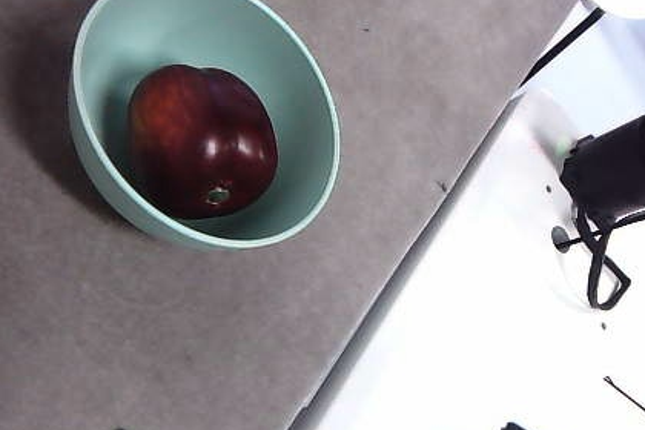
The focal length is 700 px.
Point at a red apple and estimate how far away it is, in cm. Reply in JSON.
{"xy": [203, 143], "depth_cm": 28.0}
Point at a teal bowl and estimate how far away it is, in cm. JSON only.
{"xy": [162, 17], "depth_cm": 30.6}
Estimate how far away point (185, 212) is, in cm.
30.0
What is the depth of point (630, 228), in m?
0.55
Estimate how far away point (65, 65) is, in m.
0.31
